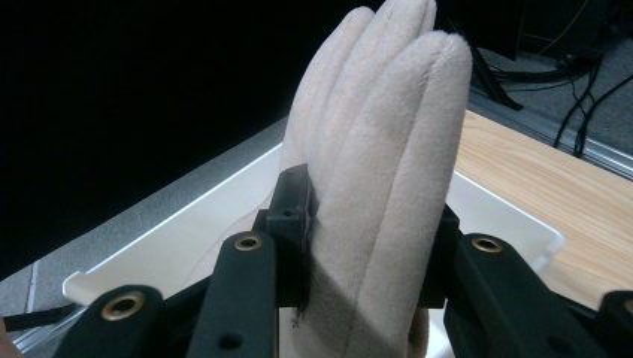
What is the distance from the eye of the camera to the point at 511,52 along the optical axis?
4.018ft

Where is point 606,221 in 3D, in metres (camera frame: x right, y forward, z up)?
(0.286, 0.317, -0.042)

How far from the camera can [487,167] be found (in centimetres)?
39.5

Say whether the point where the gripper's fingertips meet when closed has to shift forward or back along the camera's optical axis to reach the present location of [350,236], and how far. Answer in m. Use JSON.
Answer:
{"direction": "back", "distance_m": 0.042}

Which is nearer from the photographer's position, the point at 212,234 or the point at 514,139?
the point at 212,234

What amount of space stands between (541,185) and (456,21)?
109.1 centimetres

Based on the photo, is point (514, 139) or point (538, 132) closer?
point (514, 139)

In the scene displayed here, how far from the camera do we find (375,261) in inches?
2.74

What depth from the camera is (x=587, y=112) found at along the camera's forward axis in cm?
116.4

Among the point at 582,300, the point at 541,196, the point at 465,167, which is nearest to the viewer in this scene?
the point at 582,300

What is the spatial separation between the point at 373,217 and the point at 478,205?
0.609 feet

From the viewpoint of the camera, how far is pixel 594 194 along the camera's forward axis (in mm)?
339

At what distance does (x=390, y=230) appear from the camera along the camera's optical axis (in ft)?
0.223

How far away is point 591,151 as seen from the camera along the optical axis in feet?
3.479

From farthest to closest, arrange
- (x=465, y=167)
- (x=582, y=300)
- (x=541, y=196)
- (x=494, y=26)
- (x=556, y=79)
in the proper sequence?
(x=556, y=79) > (x=494, y=26) > (x=465, y=167) > (x=541, y=196) > (x=582, y=300)

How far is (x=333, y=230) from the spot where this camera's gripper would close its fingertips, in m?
0.041

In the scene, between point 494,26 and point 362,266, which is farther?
point 494,26

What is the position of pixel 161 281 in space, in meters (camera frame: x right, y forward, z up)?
(-0.146, 0.307, -0.098)

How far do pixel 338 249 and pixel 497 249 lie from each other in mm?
35

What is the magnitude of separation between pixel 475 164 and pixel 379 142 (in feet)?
1.261

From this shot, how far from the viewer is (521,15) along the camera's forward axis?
1.069 m

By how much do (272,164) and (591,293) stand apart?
0.306m

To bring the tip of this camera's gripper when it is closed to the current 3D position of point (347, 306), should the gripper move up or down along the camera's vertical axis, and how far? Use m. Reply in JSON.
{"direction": "down", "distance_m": 0.022}

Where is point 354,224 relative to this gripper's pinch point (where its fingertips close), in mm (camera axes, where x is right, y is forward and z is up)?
(-1, -42, -3)

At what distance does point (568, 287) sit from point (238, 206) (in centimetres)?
31.0

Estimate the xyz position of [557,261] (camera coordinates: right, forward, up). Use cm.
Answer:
(22.9, 30.5, -7.9)

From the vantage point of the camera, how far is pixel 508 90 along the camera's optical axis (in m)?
1.336
